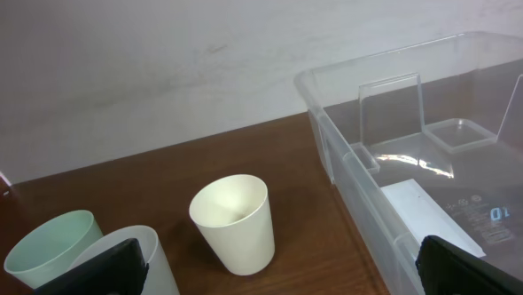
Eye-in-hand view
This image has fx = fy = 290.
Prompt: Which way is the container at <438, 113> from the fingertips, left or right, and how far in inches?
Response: Right 9.6 inches

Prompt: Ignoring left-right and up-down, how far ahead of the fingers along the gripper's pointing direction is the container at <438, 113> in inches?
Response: 14.4 inches

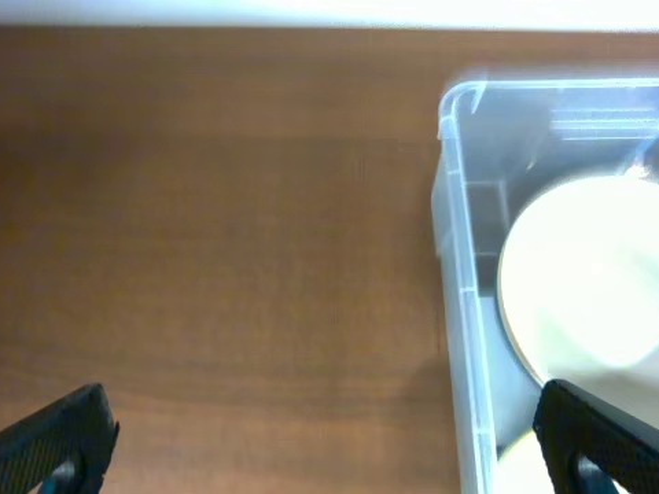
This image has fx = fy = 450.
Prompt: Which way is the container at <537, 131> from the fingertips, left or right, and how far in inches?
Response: Right 6.8 inches

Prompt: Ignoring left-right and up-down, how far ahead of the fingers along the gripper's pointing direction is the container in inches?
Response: 11.9 inches

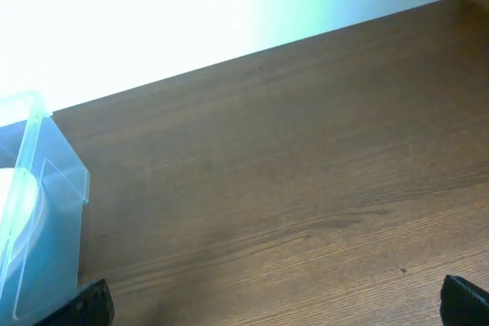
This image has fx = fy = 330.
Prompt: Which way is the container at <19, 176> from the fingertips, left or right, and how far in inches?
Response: Left 9.6 inches

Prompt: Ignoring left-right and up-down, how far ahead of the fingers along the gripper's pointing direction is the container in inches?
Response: 8.5 inches

